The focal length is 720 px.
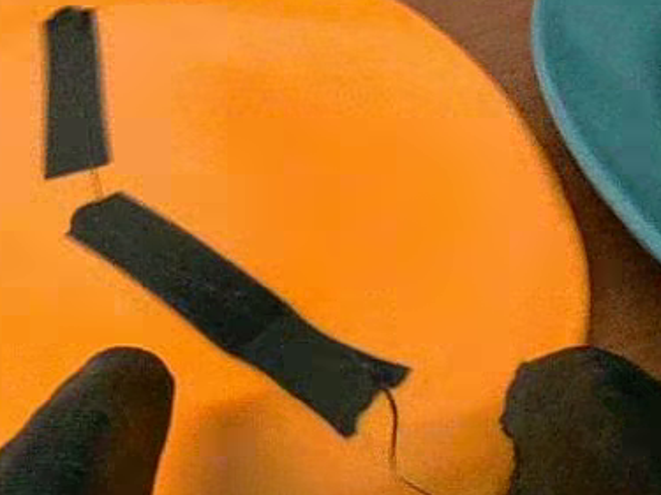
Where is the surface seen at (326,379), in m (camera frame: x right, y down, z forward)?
(-0.001, 0.024, 0.128)

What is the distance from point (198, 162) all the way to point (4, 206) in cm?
5.1

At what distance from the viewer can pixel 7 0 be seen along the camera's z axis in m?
0.225

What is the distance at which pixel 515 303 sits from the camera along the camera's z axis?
0.126 meters

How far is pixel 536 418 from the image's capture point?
0.091 m

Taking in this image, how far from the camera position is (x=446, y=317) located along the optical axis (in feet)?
0.426

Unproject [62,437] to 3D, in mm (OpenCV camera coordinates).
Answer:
(-29, 20, 72)

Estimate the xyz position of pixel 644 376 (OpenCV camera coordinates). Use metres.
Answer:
(0.037, 0.015, 0.085)

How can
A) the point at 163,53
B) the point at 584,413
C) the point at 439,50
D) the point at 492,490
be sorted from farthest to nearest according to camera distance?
1. the point at 163,53
2. the point at 439,50
3. the point at 492,490
4. the point at 584,413

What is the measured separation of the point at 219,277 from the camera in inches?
5.90

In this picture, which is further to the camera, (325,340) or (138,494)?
(325,340)

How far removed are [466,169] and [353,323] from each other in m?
0.041

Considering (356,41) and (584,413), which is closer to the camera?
(584,413)

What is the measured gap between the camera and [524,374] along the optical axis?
9.7 cm

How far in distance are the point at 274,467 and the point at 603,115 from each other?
85mm

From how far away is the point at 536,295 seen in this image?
126 mm

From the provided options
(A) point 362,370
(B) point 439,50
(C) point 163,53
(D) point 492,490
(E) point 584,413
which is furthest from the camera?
(C) point 163,53

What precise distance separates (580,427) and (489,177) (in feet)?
0.249

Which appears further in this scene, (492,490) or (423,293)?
(423,293)

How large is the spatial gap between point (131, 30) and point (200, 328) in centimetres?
10.9

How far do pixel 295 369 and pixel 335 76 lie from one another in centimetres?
8.1

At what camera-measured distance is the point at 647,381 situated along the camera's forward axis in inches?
3.29

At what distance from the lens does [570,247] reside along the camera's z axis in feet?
0.429
